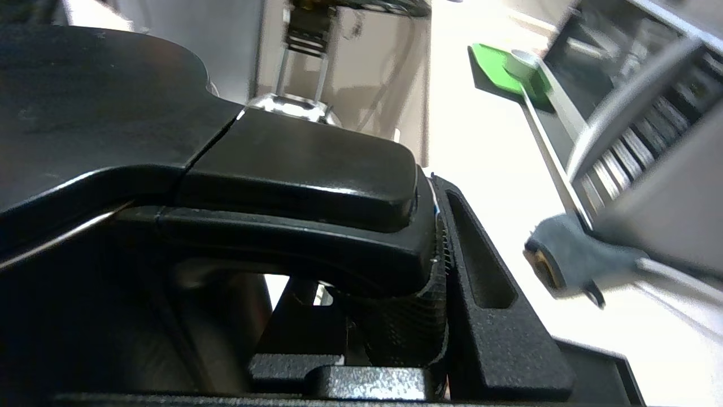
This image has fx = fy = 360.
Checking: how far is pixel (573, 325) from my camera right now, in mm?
443 mm.

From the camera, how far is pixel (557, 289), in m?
0.47 m.

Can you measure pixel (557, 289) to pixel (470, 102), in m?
0.47 m.

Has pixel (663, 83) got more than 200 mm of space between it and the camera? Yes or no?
Yes.

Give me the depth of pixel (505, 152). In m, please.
0.70 m.

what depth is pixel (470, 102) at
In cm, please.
80 cm.

